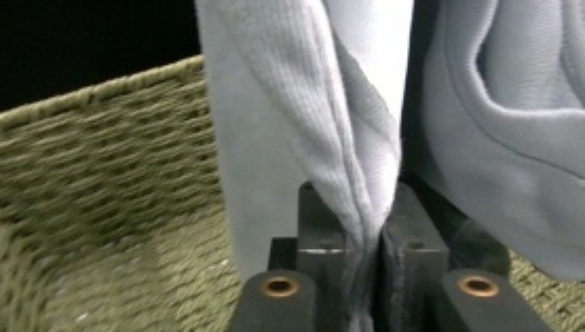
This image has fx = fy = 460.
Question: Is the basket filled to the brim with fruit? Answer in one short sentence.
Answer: No, there is no fruit in the basket.

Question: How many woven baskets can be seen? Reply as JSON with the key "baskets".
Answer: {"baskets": 1}

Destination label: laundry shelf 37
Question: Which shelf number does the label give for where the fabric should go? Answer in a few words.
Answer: Laundry shelf 37

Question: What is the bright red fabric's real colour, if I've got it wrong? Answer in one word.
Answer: Grey

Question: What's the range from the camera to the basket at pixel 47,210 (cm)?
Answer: The basket at pixel 47,210 sits about 28.9 cm away.

